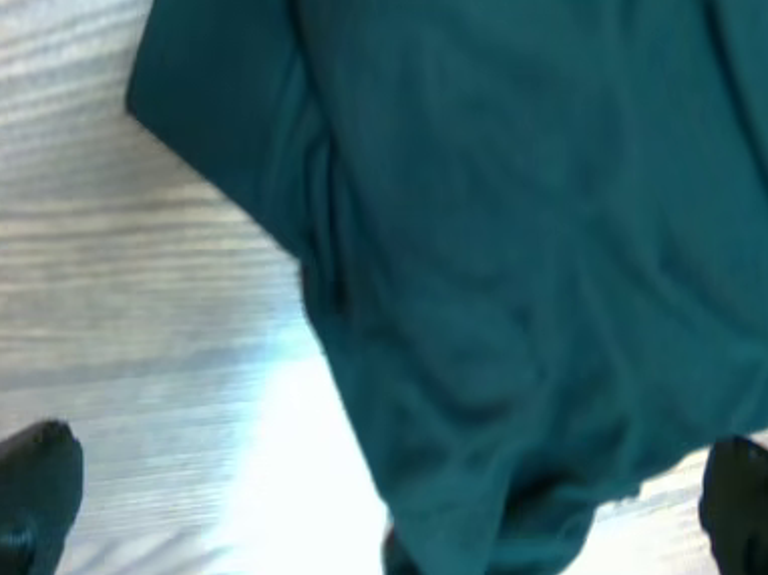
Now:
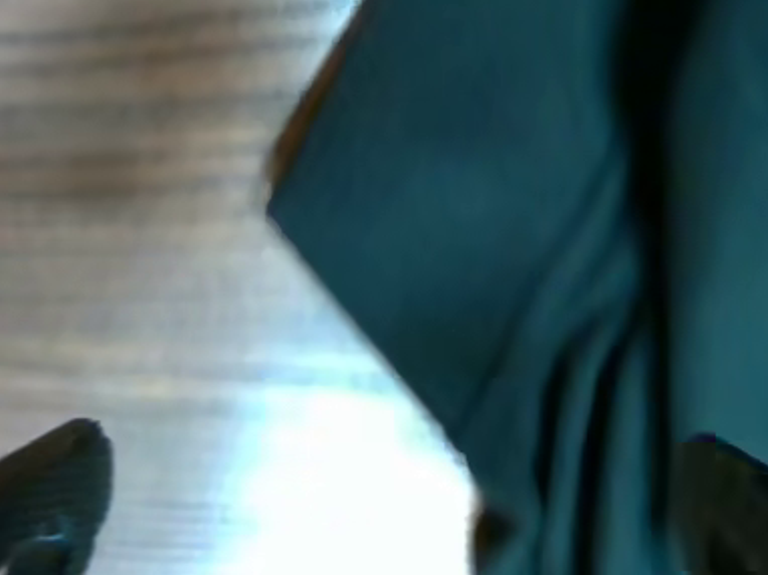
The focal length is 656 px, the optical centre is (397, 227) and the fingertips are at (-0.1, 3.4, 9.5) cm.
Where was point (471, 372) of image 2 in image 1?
[251, 167]
